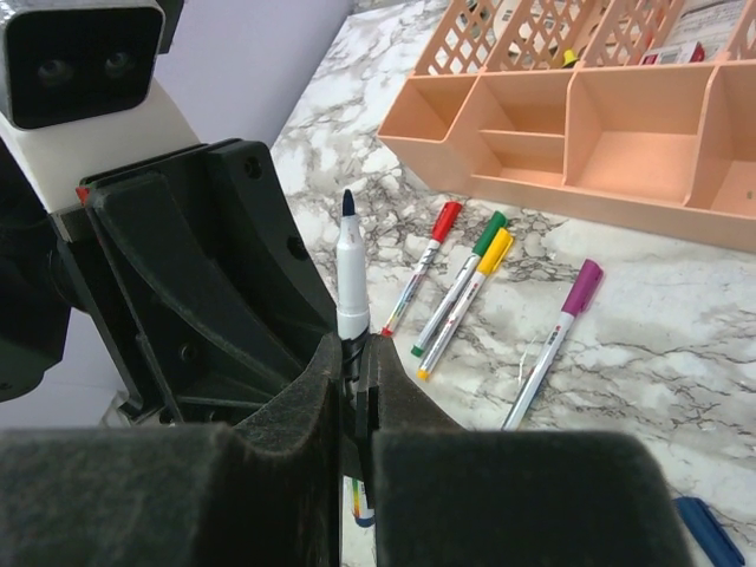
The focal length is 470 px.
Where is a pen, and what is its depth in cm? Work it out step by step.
Position in the image: (500, 247)
Edges: (422, 378), (507, 232)
Size in pixels = sqrt((507 - 422)^2 + (378 - 232)^2) = 169 px
True size ≈ 13.7 cm
Distance from the camera = focal length * true size / size in pixels = 470 * 13.7 / 169 = 38.1 cm
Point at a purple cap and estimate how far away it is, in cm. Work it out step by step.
Position in the image: (592, 274)
Edges: (572, 313), (595, 264)
Size in pixels = sqrt((595 - 572)^2 + (313 - 264)^2) = 54 px
True size ≈ 3.8 cm
Distance from the camera = focal length * true size / size in pixels = 470 * 3.8 / 54 = 33.1 cm
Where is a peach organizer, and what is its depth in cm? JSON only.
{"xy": [616, 141], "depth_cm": 33.1}
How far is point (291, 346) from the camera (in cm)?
17.0
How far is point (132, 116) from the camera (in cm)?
15.8
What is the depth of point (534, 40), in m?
0.396
